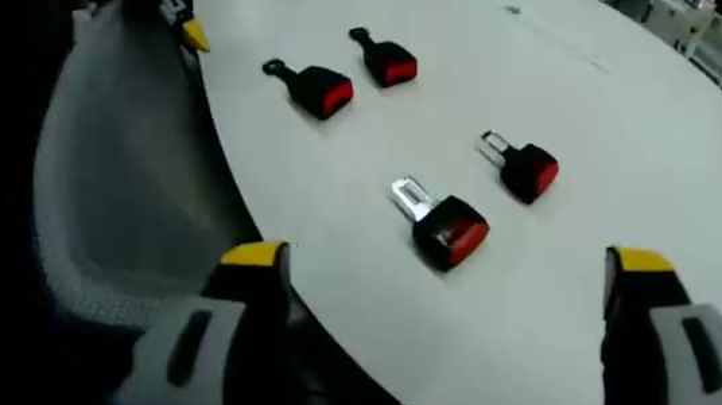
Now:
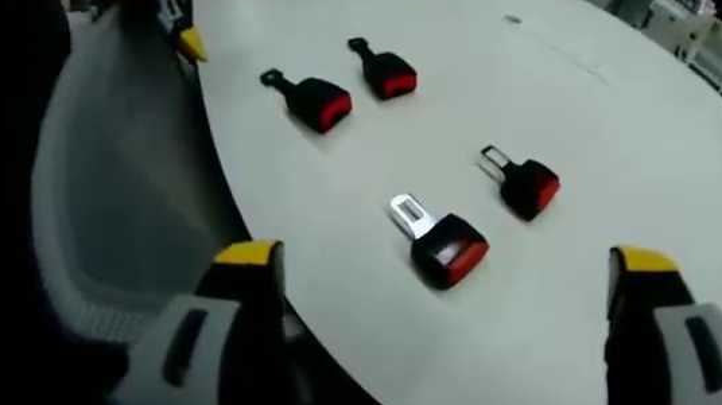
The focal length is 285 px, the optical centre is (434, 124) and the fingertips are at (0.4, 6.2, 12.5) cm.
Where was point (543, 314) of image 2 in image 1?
[544, 297]
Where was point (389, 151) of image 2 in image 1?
[391, 136]
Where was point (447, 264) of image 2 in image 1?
[449, 245]
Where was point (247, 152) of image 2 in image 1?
[250, 139]
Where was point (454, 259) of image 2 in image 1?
[455, 240]
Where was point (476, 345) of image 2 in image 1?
[478, 328]
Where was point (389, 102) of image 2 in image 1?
[391, 89]
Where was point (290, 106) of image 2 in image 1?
[292, 94]
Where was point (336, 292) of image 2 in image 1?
[339, 276]
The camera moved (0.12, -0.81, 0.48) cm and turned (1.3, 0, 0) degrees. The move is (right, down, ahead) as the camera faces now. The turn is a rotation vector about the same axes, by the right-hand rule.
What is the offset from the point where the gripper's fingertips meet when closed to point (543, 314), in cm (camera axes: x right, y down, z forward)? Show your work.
Same point in image 1: (544, 297)
Lens distortion: too large to triangulate
Estimated depth ≈ 18.5 cm
Right of the camera ≈ 9.0 cm
Down from the camera ≈ 15.7 cm
Offset = (right, down, depth) - fingertips = (9.0, 15.7, 18.5) - (0.4, 6.2, 12.5) = (8.6, 9.5, 6.0) cm
Is that point where the fingertips would close? no
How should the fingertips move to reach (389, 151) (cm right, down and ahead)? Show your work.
Same point in image 1: (391, 136)
Lens distortion: small
Corrected for the turn = (391, 136) rotated by (-1.3, 0, 0) degrees = (391, 142)
Parallax in y = 142 - 151 = -9 px, too small to triangulate
Estimated depth ≈ 28.8 cm
Right of the camera = (x - centre x) × depth / focal length = (389 - 434) × 28.8 / 285 = -4.5 cm
Down from the camera = (y - centre y) × depth / focal length = (151 - 124) × 28.8 / 285 = 2.7 cm
Offset = (right, down, depth) - fingertips = (-4.5, 2.7, 28.8) - (0.4, 6.2, 12.5) = (-4.9, -3.5, 16.3) cm
Is that point where the fingertips would close? no
